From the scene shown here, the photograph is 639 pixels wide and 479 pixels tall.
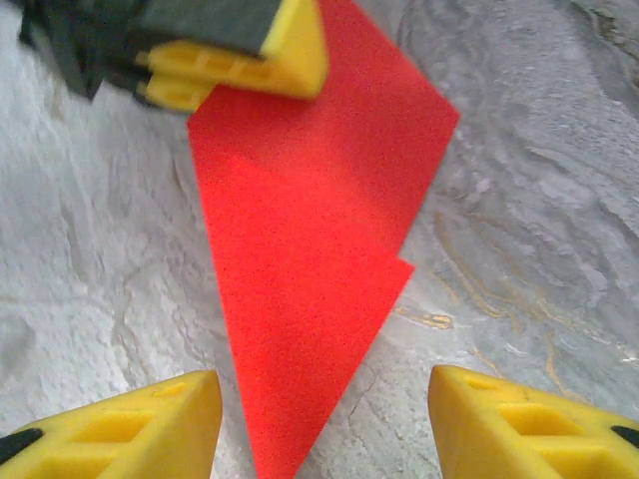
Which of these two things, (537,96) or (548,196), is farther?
(537,96)

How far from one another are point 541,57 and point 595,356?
0.537 feet

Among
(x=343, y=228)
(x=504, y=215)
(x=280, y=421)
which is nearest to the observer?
(x=280, y=421)

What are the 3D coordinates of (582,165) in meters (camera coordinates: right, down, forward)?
(0.126, -0.036, 0.186)

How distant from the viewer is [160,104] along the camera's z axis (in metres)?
0.152

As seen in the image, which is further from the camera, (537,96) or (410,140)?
(537,96)

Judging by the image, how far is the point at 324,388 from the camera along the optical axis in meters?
0.136

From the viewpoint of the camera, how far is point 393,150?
0.178m

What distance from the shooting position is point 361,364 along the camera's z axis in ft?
0.505

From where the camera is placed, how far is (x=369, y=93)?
0.573 feet

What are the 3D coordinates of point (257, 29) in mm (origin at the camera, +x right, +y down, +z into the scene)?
(-19, -63, 116)

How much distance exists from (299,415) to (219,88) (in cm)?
12.0

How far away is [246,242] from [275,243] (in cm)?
1.0

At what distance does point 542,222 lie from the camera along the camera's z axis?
175 mm

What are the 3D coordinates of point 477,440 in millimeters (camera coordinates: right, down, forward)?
(27, 35, 67)

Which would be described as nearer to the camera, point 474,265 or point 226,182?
point 226,182

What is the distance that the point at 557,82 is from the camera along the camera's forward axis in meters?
0.208

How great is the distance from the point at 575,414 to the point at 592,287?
11.7 cm

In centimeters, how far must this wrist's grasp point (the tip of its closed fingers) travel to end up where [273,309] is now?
4.6

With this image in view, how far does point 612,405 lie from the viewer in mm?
142

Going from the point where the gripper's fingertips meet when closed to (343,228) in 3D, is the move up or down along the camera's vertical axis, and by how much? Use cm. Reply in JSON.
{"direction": "up", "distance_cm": 4.0}

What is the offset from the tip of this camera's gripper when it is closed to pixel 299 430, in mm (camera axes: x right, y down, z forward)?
(-9, 30, 40)

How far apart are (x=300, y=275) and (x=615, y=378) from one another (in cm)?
12.5

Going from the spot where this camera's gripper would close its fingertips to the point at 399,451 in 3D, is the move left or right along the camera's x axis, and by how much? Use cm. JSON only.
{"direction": "right", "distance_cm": 2.8}

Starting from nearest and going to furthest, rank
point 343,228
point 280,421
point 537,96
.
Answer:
point 280,421
point 343,228
point 537,96

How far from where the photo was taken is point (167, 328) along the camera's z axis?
0.165m

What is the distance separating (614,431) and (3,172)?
271 millimetres
